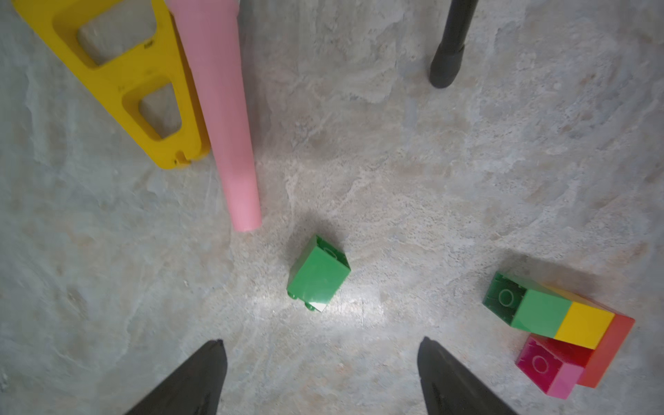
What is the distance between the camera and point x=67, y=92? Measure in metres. 0.164 metres
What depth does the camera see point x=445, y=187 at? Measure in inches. 7.4 inches
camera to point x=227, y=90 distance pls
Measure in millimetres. 145 millimetres
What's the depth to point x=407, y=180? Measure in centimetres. 18.5 centimetres
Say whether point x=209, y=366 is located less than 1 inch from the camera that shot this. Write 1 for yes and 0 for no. 0
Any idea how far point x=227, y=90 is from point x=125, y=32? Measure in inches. 3.4 inches
